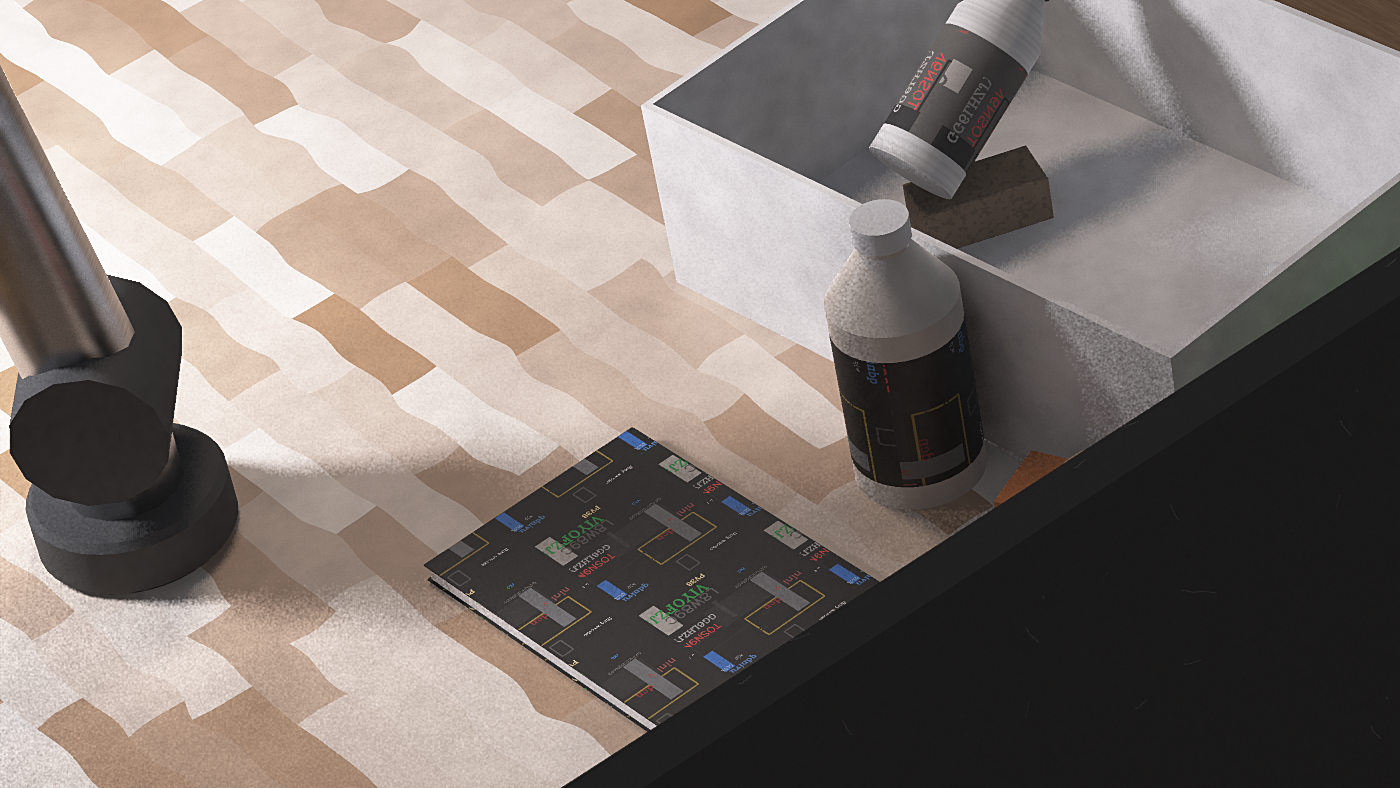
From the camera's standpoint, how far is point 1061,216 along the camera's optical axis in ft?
8.74

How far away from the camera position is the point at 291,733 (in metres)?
2.44

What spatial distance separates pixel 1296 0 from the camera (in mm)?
4063

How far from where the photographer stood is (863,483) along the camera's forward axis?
2506 mm

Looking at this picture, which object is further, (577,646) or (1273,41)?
(1273,41)

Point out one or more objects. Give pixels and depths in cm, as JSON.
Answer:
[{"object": "bottle", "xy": [903, 366], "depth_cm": 243.7}, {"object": "book", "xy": [645, 578], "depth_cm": 246.9}]

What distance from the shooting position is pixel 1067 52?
2745 mm

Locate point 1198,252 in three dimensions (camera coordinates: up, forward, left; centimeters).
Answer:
(7.6, 262.1, -26.8)

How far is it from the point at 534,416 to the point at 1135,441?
3.224 ft

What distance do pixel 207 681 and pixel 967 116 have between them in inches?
20.09

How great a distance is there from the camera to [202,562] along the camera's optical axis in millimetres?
2546

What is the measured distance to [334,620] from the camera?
2.50 metres

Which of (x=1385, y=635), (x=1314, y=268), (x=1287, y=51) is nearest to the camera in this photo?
(x=1385, y=635)

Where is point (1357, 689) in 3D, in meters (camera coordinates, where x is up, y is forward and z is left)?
(-0.108, 1.775, -0.240)

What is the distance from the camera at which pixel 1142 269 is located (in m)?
2.62

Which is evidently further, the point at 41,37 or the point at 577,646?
the point at 41,37

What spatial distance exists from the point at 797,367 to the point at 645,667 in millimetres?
252

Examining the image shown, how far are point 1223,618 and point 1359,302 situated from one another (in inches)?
4.75
